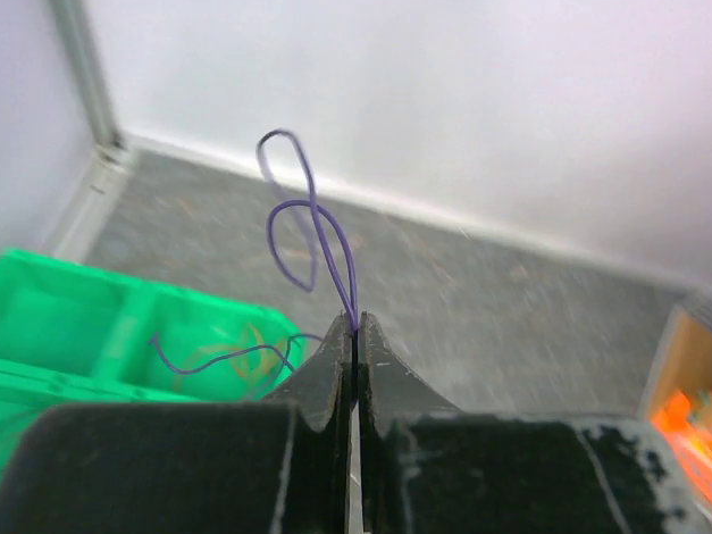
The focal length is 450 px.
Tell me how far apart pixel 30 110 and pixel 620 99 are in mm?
698

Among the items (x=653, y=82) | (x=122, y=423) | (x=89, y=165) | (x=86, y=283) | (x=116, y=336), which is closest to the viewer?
(x=122, y=423)

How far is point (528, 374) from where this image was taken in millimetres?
621

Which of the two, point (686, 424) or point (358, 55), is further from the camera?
point (686, 424)

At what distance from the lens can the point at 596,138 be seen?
22.98 inches

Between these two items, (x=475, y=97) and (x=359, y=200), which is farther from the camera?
(x=359, y=200)

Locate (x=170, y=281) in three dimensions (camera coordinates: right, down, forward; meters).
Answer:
(-0.234, 0.018, 0.563)

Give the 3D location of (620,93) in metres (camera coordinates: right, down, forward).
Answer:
(0.320, -0.210, 0.530)

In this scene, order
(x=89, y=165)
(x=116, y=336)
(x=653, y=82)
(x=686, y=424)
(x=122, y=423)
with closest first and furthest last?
(x=122, y=423), (x=116, y=336), (x=653, y=82), (x=686, y=424), (x=89, y=165)

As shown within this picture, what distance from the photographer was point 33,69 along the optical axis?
19.71 inches

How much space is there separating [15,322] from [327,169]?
0.441 metres

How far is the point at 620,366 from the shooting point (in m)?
0.668

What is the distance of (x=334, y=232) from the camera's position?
2.193ft

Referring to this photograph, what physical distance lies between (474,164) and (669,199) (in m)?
0.302

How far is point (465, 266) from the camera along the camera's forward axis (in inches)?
27.31

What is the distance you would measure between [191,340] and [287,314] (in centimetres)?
12.1

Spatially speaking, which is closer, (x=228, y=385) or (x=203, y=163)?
(x=228, y=385)

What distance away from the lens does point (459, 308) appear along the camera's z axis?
650 millimetres

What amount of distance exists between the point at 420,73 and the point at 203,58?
0.273 metres

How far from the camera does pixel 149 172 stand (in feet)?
2.102

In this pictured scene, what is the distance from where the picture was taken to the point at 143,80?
59.9 cm

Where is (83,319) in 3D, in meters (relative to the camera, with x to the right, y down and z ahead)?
(-0.314, 0.061, 0.512)

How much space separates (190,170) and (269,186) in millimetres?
117
